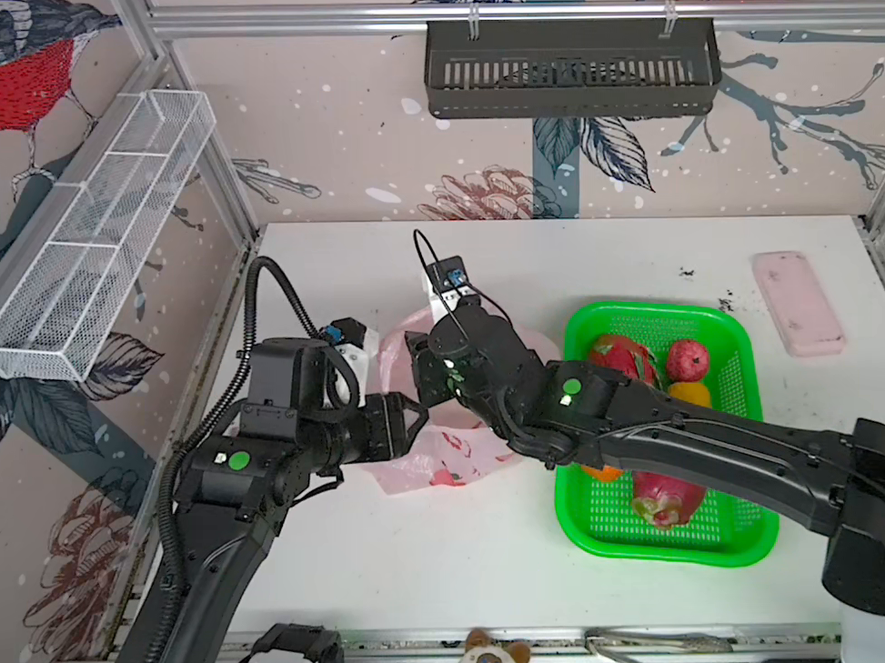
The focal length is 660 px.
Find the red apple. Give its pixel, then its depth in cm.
(688, 358), 97.2 cm
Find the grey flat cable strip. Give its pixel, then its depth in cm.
(602, 639), 79.9 cm
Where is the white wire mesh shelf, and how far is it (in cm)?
(108, 215), 82.7 cm
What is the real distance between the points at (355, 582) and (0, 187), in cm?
61.4
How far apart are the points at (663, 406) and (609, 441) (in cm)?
5.1
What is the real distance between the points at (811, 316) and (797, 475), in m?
0.68
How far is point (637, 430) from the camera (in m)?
0.52
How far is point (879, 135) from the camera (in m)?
1.15
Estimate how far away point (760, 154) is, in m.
1.19
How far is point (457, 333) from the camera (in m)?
0.55
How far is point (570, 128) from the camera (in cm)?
115.8
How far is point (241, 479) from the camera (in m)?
0.50
